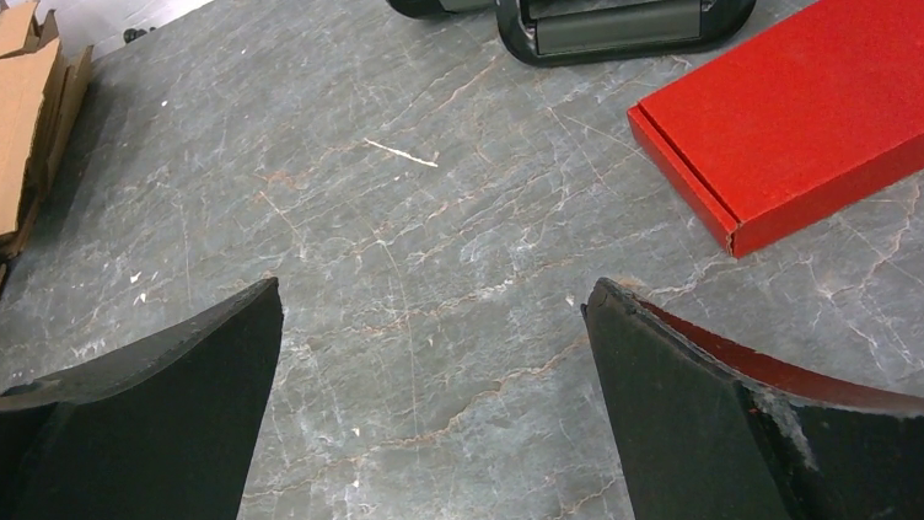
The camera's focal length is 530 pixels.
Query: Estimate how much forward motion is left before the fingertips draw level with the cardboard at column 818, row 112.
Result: Approx. 0.093m
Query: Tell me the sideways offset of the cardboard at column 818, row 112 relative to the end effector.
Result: Right 0.158m
